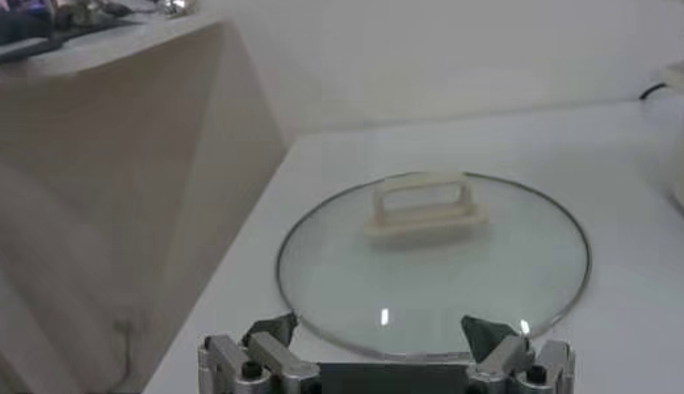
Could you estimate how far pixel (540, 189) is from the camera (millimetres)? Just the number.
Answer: 458
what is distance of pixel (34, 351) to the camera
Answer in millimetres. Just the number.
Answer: 936
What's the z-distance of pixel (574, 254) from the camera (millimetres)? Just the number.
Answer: 358
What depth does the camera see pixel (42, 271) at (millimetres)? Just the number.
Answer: 972
